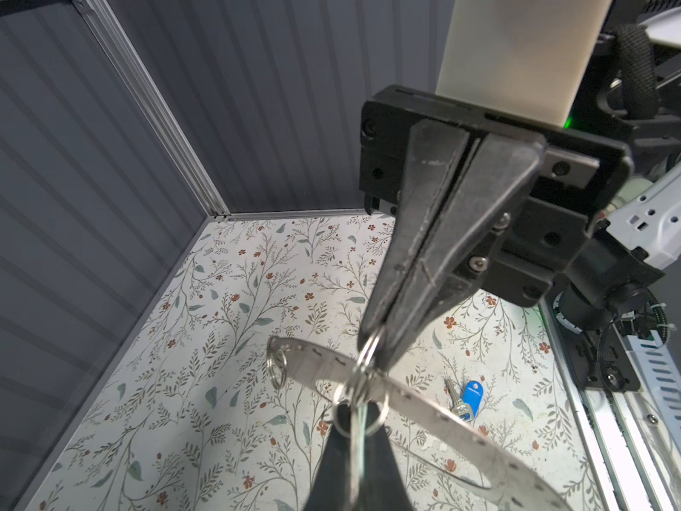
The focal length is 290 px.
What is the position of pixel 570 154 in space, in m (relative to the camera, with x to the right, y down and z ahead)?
(0.085, -0.035, 0.102)

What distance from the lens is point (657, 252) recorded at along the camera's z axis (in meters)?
0.271

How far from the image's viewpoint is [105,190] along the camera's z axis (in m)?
0.549

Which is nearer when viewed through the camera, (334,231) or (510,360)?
(510,360)

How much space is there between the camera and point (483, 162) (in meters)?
0.092

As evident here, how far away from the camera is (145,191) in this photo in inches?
24.56

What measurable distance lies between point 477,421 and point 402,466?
0.108 m

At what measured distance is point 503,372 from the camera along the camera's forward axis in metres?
0.383

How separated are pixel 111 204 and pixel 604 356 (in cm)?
82.3

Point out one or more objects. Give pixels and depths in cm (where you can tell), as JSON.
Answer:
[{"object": "keyring", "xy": [313, 365]}, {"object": "mint-green key", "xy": [362, 442], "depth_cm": 7.3}, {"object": "small split ring", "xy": [364, 356]}]

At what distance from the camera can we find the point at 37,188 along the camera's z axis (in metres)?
0.455

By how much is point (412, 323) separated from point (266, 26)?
1.902 feet

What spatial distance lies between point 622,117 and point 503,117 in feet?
0.358

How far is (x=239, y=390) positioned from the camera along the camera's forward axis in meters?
0.447

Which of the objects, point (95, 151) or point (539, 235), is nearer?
point (539, 235)

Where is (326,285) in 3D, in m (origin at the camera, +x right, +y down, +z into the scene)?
(-0.025, 0.053, 0.544)

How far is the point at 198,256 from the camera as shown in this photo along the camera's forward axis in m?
0.672
